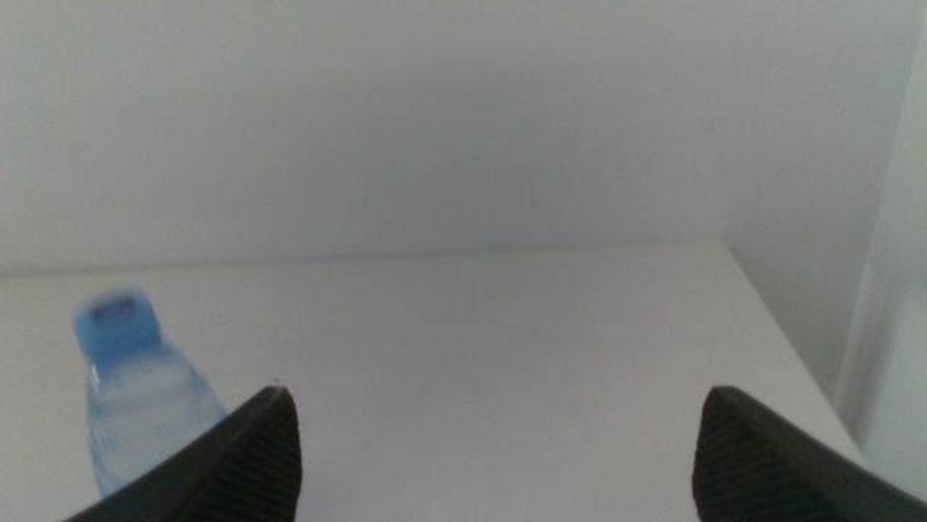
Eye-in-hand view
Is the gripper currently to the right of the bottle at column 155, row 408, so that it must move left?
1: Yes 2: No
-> 1
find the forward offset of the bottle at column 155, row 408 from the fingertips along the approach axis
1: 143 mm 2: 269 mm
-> 1
